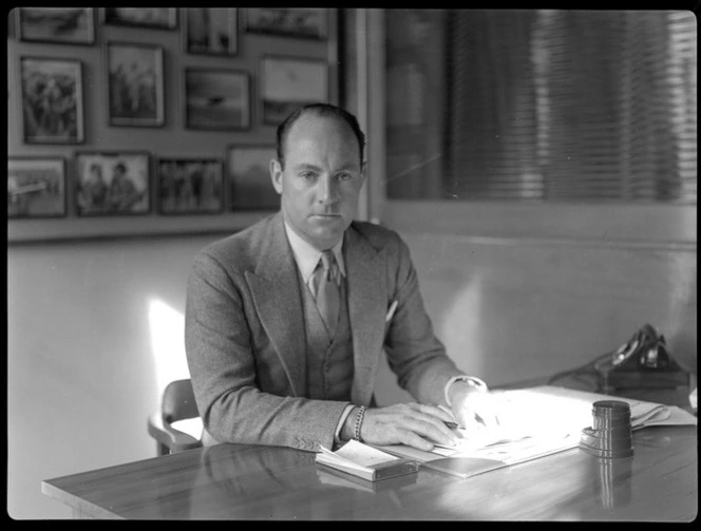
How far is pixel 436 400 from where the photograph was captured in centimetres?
230

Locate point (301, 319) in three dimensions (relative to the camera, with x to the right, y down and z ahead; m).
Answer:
(-0.12, 0.14, 2.24)

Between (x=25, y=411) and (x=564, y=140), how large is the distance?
229 cm

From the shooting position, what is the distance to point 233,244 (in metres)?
2.22

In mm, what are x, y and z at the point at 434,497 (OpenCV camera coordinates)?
(149, 413, 1566)

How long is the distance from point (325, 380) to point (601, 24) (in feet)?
5.61

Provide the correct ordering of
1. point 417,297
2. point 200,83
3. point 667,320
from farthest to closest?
point 200,83 > point 667,320 > point 417,297

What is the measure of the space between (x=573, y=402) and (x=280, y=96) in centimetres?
216

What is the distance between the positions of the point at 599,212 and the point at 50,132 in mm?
2037

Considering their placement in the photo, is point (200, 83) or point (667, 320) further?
point (200, 83)

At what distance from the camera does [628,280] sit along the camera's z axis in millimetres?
3133

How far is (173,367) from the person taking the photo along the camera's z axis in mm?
3705

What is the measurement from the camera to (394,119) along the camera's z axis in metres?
3.94

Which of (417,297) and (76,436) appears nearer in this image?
(417,297)

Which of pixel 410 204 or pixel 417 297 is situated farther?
pixel 410 204

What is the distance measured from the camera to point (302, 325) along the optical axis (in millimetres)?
2248

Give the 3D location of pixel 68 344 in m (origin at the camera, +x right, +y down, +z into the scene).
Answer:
(-1.10, 0.31, 3.42)

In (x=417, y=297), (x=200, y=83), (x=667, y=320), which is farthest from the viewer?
(x=200, y=83)

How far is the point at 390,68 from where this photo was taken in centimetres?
394

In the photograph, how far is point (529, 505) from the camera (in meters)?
1.55

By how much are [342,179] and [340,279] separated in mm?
296

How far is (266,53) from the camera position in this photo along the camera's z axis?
383 cm

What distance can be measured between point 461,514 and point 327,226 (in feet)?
3.08
